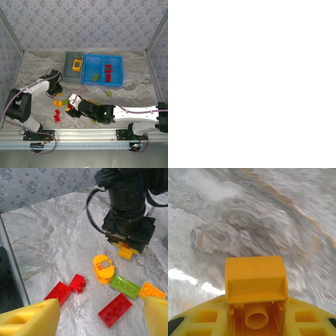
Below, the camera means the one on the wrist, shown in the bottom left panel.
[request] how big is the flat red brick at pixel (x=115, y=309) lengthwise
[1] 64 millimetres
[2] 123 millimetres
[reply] [1]
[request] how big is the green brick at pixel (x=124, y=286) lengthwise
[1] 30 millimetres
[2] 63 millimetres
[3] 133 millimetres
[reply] [2]
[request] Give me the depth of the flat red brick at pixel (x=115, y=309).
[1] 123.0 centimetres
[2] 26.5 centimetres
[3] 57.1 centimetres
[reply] [2]
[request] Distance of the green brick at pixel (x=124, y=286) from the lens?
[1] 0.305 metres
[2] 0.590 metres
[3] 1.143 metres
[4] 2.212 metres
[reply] [1]
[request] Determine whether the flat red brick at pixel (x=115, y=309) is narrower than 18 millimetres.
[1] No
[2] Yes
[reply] [1]
